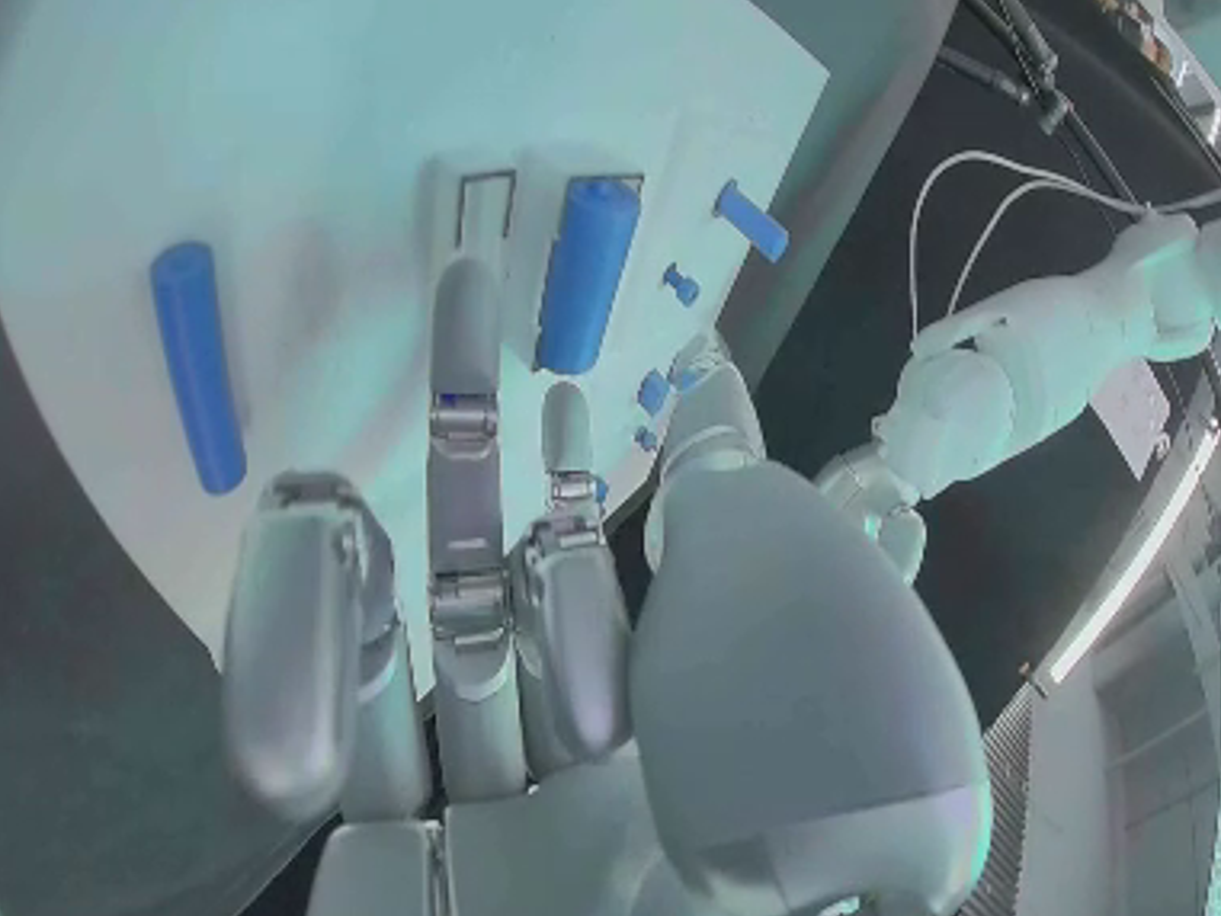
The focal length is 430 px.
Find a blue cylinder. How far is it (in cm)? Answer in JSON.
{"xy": [581, 273], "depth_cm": 13.5}
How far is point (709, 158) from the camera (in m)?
0.194
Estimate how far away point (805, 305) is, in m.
0.712
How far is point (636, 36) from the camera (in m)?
0.115
